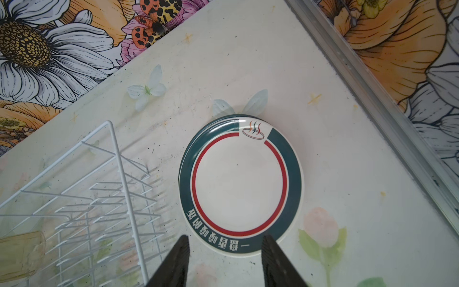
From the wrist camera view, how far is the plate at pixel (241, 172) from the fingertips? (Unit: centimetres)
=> I estimate 15.3 centimetres.
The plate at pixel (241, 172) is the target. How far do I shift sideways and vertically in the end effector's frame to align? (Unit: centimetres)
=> Move the gripper 2.7 centimetres to the right and 4.9 centimetres down.
